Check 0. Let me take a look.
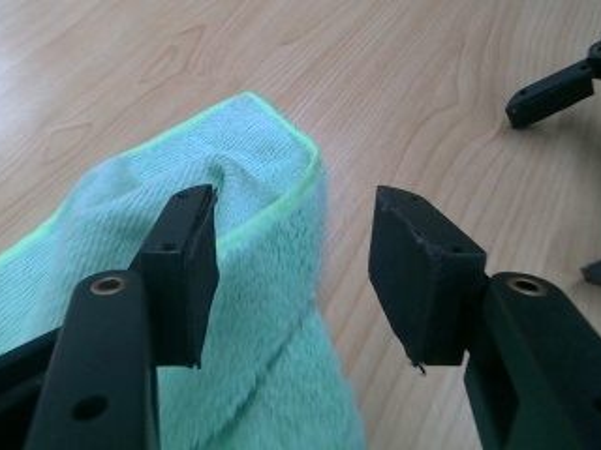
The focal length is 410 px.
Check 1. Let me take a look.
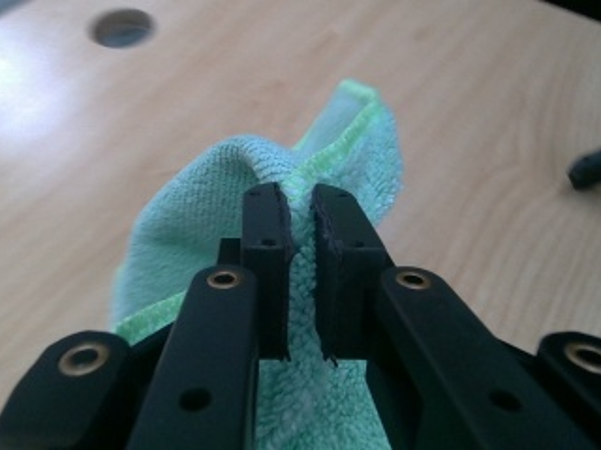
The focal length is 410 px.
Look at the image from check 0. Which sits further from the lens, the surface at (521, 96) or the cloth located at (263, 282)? surface at (521, 96)
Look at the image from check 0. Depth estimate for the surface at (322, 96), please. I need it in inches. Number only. 9.2
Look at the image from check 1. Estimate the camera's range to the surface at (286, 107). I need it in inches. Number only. 10.7
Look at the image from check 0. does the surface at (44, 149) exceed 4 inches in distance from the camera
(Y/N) Y.
